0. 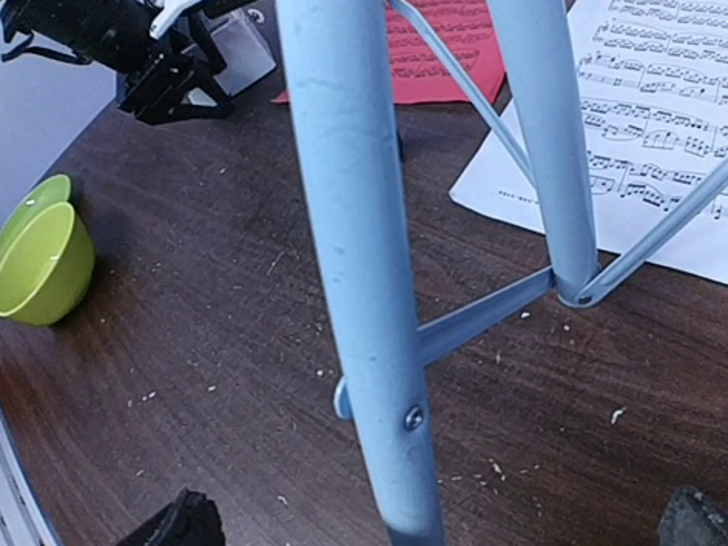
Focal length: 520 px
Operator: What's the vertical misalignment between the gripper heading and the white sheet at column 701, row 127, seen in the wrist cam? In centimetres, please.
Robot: up: 4.1
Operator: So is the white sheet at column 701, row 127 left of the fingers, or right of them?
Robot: right
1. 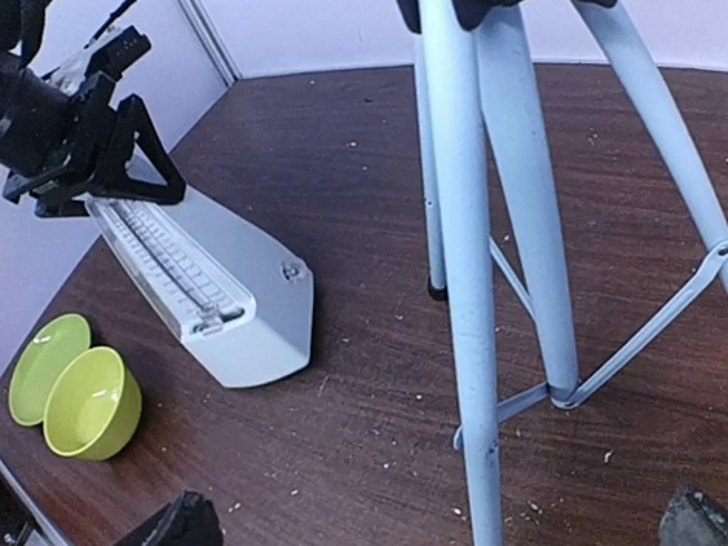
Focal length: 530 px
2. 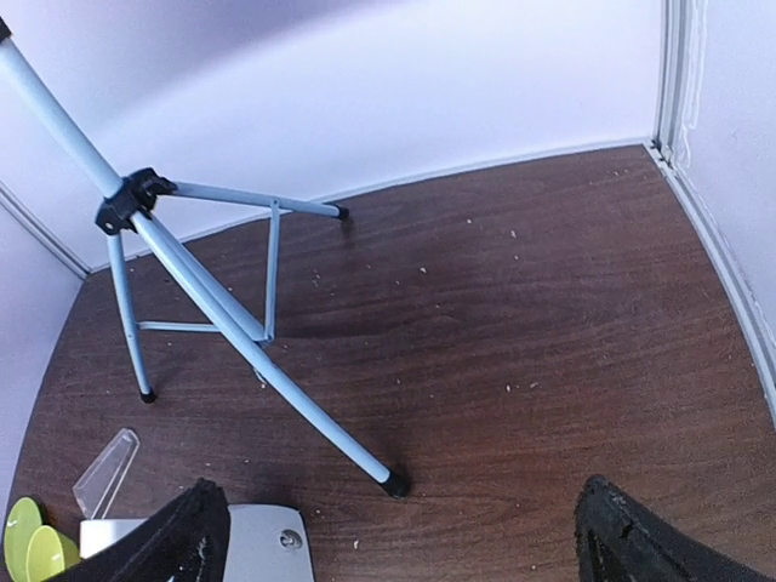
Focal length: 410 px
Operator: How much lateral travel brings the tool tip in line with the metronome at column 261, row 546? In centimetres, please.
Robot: left: 10.8
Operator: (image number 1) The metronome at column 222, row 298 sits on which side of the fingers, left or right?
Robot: left
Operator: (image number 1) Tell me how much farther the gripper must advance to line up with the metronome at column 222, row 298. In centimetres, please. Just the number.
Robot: 24.4
